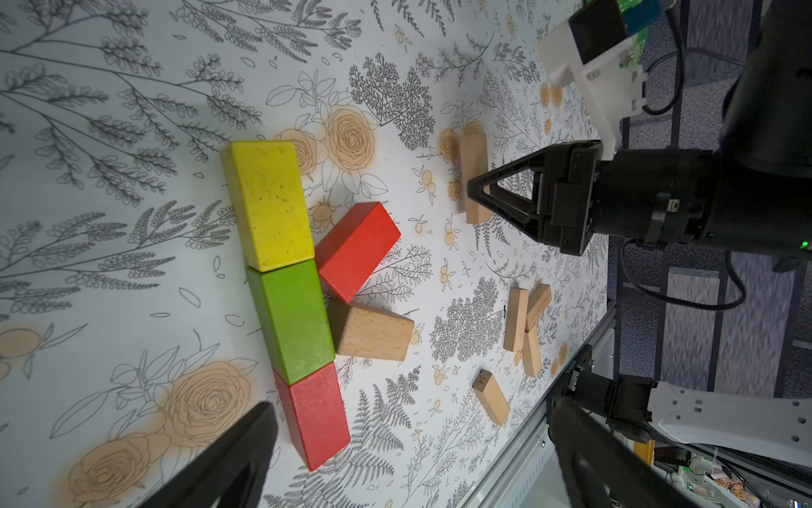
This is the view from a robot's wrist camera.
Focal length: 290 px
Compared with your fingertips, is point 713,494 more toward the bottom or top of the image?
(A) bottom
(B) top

(A)

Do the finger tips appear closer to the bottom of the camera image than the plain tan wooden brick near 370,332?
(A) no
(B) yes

(B)

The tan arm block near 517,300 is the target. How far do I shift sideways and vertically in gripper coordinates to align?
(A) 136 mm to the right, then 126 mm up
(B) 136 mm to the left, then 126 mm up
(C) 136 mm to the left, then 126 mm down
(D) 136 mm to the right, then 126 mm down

(D)

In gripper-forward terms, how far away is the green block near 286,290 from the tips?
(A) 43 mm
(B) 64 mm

(B)

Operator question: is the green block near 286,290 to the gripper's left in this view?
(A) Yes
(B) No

(A)

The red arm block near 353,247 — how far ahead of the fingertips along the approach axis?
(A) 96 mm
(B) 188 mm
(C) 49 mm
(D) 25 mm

(A)

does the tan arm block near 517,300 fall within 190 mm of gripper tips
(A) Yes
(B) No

(B)

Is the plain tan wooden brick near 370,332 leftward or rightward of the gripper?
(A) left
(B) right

(A)

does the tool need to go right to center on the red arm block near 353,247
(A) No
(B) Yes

(A)

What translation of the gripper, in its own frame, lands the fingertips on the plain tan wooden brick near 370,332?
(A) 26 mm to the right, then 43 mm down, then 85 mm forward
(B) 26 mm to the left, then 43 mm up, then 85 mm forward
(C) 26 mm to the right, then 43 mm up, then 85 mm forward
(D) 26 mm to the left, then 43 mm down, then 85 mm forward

(D)

